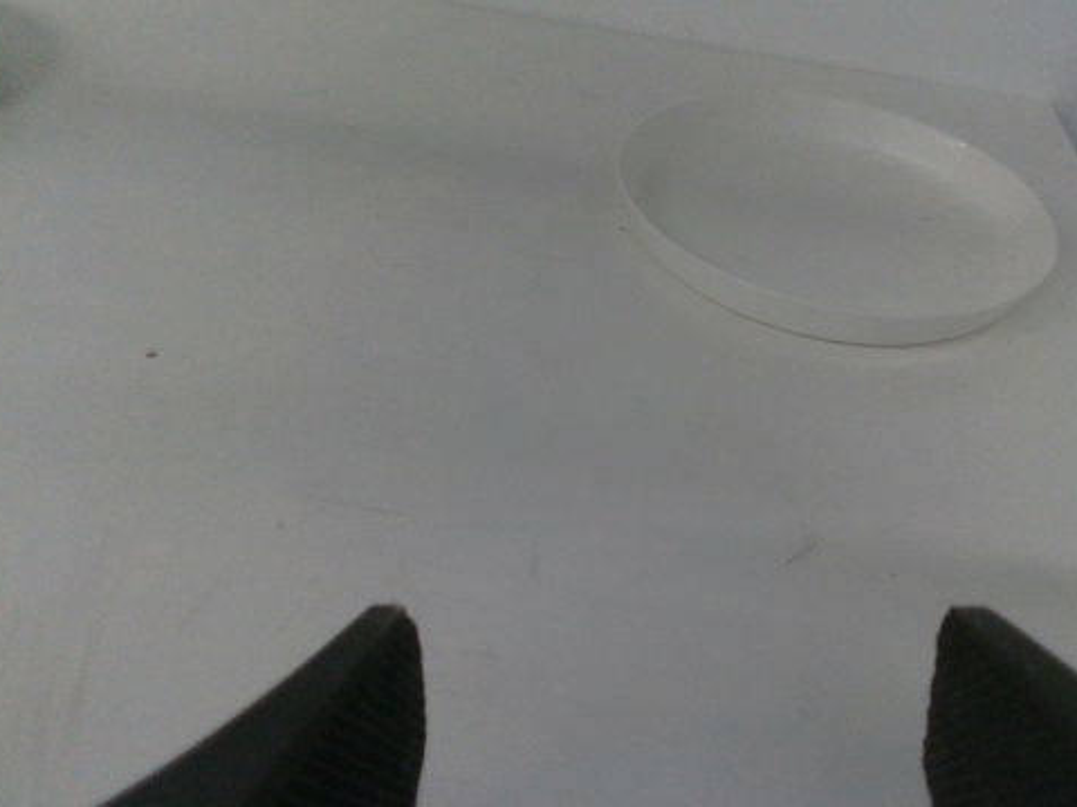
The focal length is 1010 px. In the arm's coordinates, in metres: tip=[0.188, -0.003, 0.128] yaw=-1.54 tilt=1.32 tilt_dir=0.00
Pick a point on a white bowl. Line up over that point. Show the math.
White bowl: pixel (835, 214)
Spot straight below the gripper: below the image
Gap right in the image ≈ 0.092 m
Gap up in the image ≈ 0.336 m
Image right, in the arm's axes = (cos(yaw), sin(yaw)) = (cos(-1.54), sin(-1.54)) = (0.031, -1.000)
Image up, in the arm's axes = (-sin(yaw), cos(yaw)) = (1.000, 0.031)
Move = gap right * image right + gap up * image up = 0.092 * (0.031, -1.000) + 0.336 * (1.000, 0.031) = (0.339, -0.082) m
Target = tip + move = (0.188, -0.003) + (0.339, -0.082) = (0.527, -0.085) m
Distance to move = sqrt(0.339^2 + (-0.082)^2) = 0.349 m
Lined up to begin with (within 0.02 m)? 0.349 >= 0.02, so no
